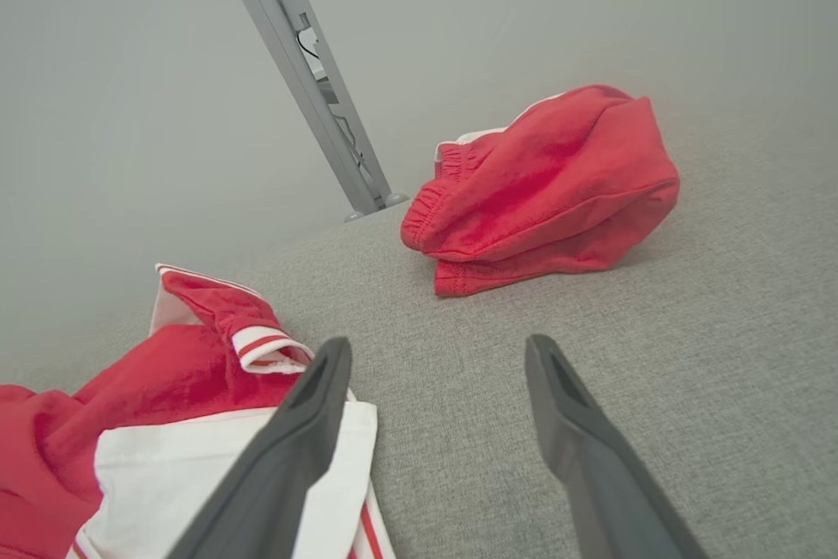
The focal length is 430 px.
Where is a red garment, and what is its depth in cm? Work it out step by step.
Location: (551, 191)
Opposite edges: (414, 248), (663, 149)
Size in the image = sqrt((663 - 414)^2 + (248 - 149)^2) = 268 px
Real size: about 12.8 cm
Depth = focal length * real size / size in the image = 430 * 12.8 / 268 = 20.5 cm
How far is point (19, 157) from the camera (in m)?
0.568
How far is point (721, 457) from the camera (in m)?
0.144
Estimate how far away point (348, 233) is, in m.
0.362
